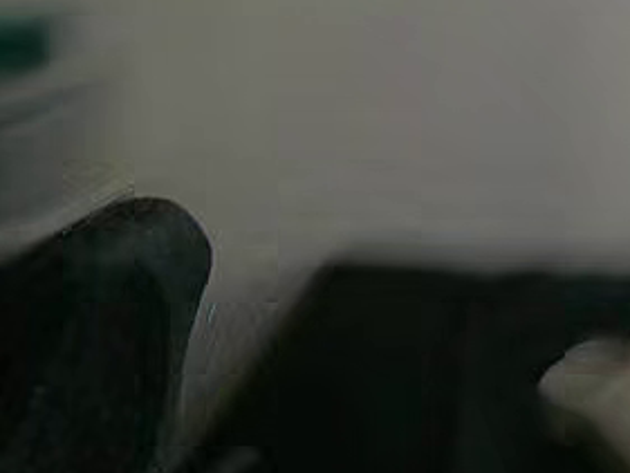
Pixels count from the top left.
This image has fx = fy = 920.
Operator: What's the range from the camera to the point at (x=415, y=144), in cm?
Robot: Looks like 84.6 cm.
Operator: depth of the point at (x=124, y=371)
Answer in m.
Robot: 0.081 m or so.
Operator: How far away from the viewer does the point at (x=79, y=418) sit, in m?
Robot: Approximately 0.074 m.
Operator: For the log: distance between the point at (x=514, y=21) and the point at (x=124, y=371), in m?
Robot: It's about 0.778 m.
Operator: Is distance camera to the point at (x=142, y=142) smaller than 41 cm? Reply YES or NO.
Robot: NO
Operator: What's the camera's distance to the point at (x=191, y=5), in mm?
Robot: The depth is 850 mm.
